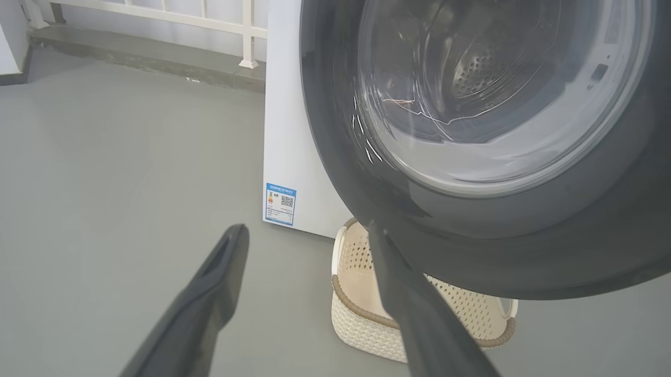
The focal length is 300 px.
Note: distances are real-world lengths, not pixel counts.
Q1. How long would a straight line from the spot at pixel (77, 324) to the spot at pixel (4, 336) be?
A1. About 99 millimetres.

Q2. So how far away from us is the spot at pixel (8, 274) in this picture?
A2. About 470 millimetres.

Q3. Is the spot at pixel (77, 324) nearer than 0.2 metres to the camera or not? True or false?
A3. False.

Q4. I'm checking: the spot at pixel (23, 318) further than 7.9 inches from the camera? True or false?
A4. True.

